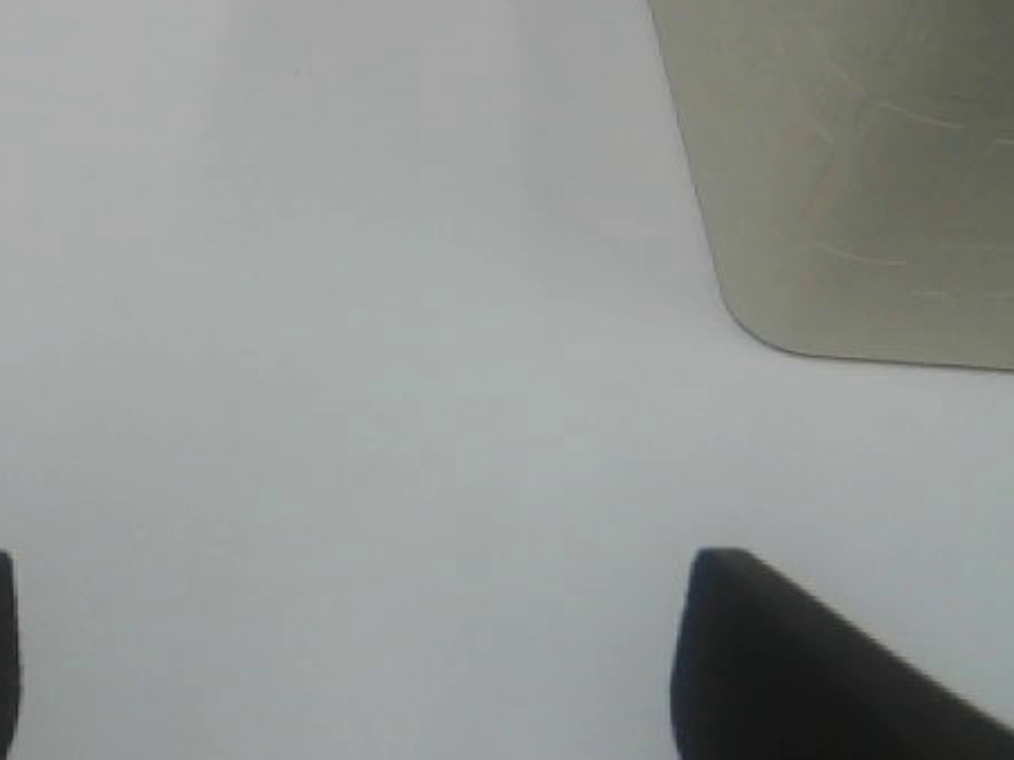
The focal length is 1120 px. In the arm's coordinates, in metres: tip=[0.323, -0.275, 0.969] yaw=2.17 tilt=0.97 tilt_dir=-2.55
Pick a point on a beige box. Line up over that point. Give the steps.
Beige box: at (866, 136)
Where the gripper would land: below the image
Gap right in the image ≈ 0.181 m
Gap up in the image ≈ 0.228 m
Image right, in the arm's axes = (cos(yaw), sin(yaw)) = (cos(2.17), sin(2.17)) = (-0.564, 0.826)
Image up, in the arm's axes = (-sin(yaw), cos(yaw)) = (-0.826, -0.564)
Move = gap right · image right + gap up · image up = 0.181 · (-0.564, 0.826) + 0.228 · (-0.826, -0.564) = (-0.290, 0.021) m
Target = tip + move = (0.323, -0.275) + (-0.290, 0.021) = (0.033, -0.254) m
Length of the move = √((-0.290)² + 0.021²) = 0.291 m
Lined up already (within 0.02 m)? 0.291 ≥ 0.02, so no
